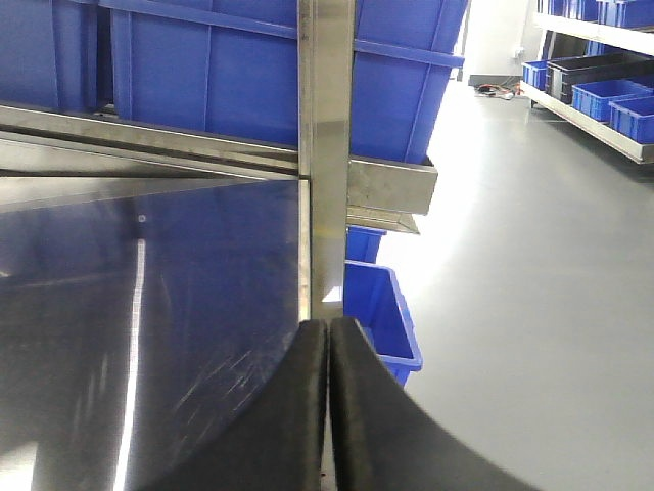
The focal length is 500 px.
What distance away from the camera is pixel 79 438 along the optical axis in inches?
11.02

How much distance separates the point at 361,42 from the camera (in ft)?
2.147

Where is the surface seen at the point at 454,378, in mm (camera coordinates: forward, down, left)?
(1433, 423, -358)

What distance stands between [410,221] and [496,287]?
1.227 meters

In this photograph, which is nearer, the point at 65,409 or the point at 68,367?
the point at 65,409

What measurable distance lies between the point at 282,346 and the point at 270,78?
440mm

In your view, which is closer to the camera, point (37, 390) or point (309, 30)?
point (37, 390)

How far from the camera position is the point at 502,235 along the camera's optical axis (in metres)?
2.247

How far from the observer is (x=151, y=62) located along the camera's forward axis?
680mm

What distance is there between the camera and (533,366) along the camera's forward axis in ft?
4.860

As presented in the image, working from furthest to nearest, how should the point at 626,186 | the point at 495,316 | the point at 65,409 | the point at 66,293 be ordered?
the point at 626,186, the point at 495,316, the point at 66,293, the point at 65,409

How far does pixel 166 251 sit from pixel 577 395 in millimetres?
1302

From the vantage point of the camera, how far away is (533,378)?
4.716 feet

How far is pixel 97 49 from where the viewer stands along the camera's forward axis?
70.1cm

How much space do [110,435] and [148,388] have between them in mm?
38

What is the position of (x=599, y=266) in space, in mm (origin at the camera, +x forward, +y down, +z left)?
(2017, 149, -1073)

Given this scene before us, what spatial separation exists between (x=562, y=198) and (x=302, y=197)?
2392mm

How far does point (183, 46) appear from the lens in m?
0.670

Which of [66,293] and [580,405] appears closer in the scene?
[66,293]

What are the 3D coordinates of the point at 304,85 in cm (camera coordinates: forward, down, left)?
(60.1, -17.0, 2.7)

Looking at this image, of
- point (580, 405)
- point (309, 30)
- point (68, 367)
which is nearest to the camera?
point (68, 367)

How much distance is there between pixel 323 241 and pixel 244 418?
0.616m

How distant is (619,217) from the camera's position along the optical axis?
243.6 centimetres
